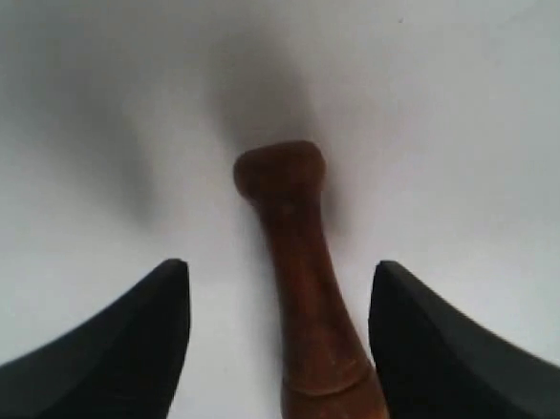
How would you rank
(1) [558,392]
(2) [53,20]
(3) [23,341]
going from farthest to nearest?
(3) [23,341]
(2) [53,20]
(1) [558,392]

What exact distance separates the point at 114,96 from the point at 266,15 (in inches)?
1.83

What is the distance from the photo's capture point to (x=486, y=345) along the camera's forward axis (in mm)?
79

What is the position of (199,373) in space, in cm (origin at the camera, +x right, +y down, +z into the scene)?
(-2.5, 5.0, 14.8)

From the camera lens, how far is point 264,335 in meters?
0.145

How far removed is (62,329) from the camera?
14.4 cm

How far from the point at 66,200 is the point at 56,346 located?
0.224ft

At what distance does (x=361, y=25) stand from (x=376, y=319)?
75 mm

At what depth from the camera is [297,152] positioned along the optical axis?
118mm

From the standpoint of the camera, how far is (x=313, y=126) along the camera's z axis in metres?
0.129

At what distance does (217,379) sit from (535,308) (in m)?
0.098

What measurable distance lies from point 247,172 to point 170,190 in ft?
0.092

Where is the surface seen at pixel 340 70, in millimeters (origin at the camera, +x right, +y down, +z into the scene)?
(16, -38, 126)

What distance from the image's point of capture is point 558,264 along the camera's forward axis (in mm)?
140

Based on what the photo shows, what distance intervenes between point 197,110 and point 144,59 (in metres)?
0.019

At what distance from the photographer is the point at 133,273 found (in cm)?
14.0

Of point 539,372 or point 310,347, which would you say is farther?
point 310,347

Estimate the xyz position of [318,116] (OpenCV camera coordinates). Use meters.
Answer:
(0.011, -0.026, 0.129)

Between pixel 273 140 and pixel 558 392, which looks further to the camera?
pixel 273 140

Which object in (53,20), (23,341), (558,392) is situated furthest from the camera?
(23,341)

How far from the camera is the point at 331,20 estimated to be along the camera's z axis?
0.402ft

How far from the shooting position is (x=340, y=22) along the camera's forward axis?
122mm
